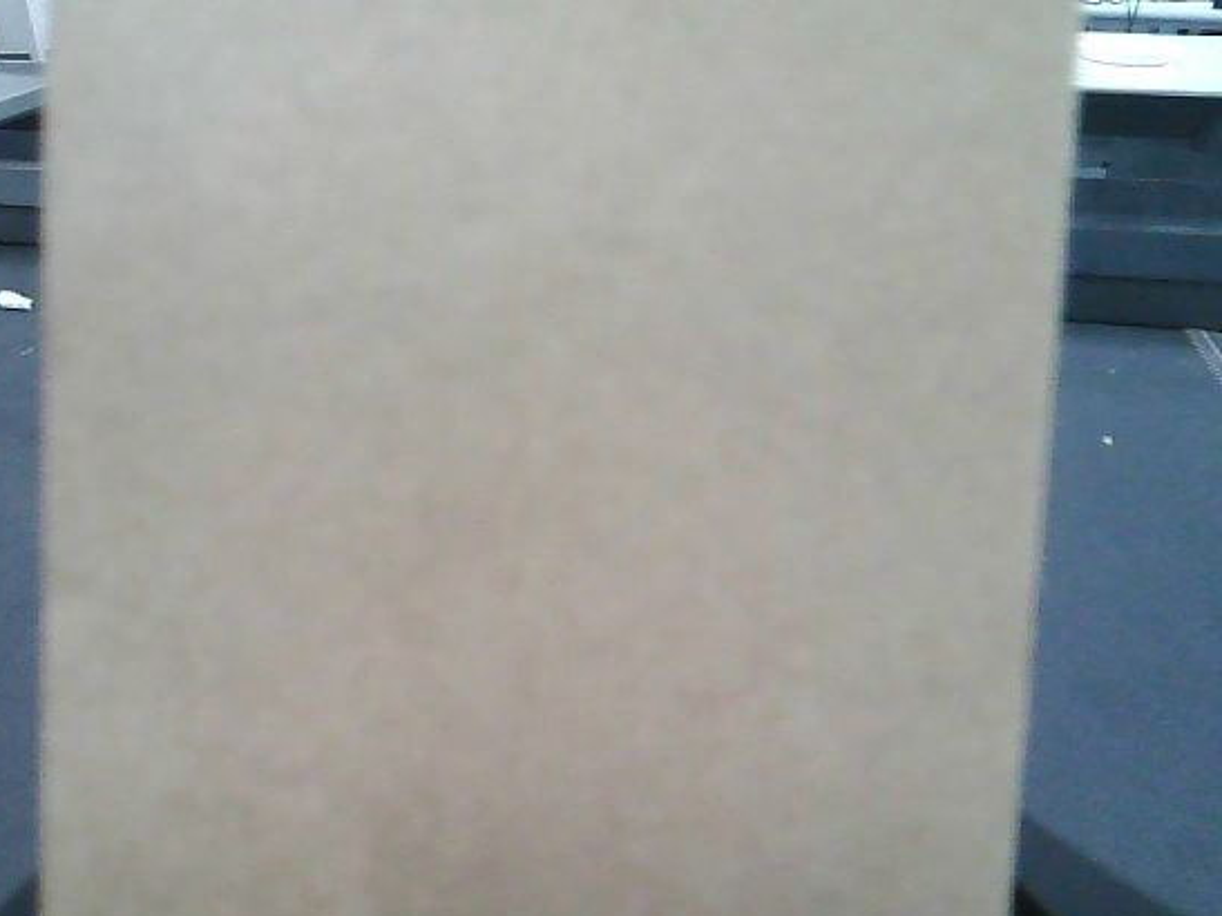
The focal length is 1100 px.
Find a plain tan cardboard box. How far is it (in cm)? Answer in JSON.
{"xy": [552, 514], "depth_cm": 7.0}
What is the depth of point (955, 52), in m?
0.069
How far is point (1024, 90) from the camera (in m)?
0.069
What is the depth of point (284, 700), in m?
0.073
